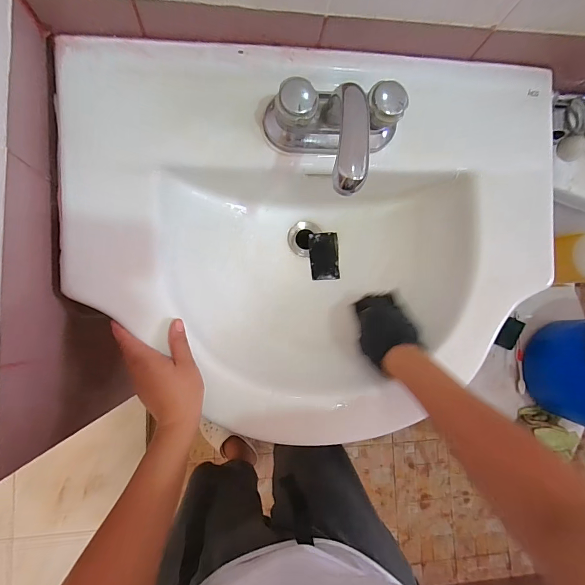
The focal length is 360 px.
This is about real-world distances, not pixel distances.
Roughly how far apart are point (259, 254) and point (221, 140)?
182 millimetres

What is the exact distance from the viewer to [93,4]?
0.382 meters

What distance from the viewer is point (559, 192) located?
0.564 meters

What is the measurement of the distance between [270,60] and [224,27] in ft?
0.202

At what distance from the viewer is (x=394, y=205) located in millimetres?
567

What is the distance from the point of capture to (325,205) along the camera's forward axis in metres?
0.608

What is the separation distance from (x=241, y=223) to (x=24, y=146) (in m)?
0.275

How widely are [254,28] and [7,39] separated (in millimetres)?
248

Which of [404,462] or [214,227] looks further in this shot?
[404,462]

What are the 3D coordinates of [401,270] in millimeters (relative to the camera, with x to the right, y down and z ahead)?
(169, -34, 568)

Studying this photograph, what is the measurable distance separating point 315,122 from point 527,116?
300 mm

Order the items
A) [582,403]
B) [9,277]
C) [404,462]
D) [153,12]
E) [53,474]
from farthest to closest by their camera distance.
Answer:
[404,462]
[53,474]
[582,403]
[153,12]
[9,277]

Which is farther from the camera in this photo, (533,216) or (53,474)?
(53,474)

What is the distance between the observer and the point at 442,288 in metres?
0.528

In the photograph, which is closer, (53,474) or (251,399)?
(251,399)

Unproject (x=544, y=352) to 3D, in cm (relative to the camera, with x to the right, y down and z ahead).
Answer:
(52.5, 12.5, 76.2)

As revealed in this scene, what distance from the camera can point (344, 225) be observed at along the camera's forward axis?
609mm

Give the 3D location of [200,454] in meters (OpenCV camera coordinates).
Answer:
(-0.291, 0.511, 1.152)

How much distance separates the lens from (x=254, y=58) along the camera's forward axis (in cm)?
43.8

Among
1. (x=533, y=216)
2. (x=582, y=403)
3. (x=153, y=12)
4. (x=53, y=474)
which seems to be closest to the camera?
(x=153, y=12)

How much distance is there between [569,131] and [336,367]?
0.488m

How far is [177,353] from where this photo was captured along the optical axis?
417 mm

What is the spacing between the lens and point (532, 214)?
0.503 metres
